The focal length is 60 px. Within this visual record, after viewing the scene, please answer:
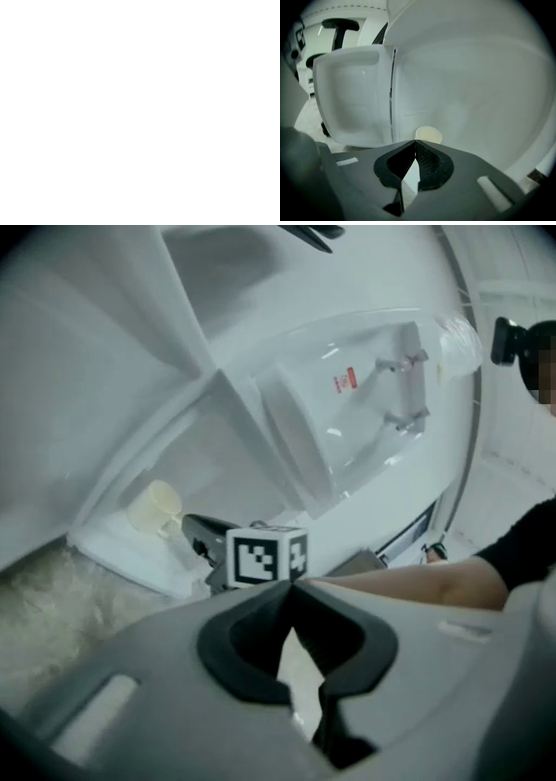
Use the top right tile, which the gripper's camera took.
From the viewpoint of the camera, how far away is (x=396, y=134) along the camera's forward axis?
198mm
